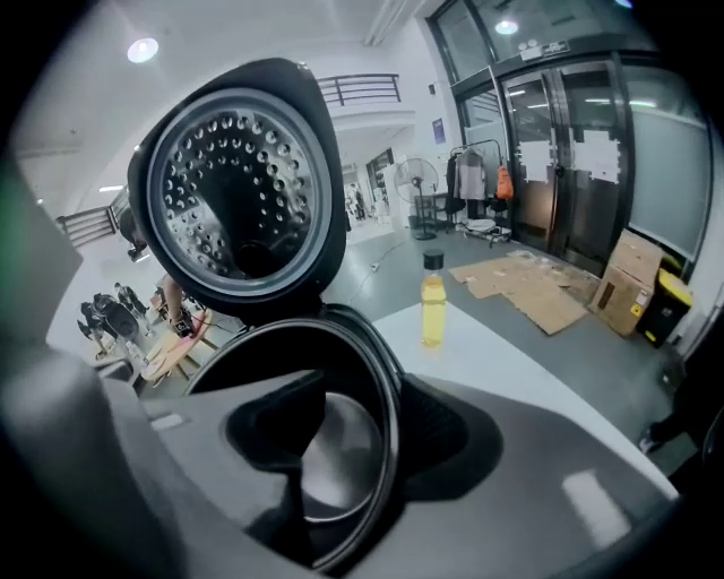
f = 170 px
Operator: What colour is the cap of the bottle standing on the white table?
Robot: Black
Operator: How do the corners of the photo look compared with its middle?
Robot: The corners are dark or black, while the middle is much brighter.
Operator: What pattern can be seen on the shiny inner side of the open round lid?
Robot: It is covered with many small round dimples.
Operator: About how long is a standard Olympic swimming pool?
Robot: A standard Olympic swimming pool is 50 metres long.
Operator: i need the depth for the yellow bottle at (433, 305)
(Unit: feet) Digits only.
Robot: 0.9
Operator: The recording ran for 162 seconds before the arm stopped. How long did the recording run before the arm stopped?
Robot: It ran for 162 seconds.
